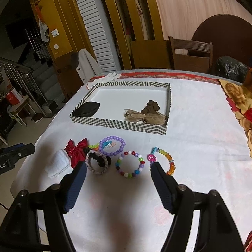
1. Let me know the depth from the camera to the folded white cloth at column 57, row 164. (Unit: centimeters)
Close to 26.4 cm.
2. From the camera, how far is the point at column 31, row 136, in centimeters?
Looks like 167.6 cm.
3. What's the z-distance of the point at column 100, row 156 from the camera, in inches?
Roughly 10.4 in.
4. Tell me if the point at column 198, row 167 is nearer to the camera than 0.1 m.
No.
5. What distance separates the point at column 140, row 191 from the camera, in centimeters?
The depth is 22.3 cm.
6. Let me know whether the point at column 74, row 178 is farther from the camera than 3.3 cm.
Yes.
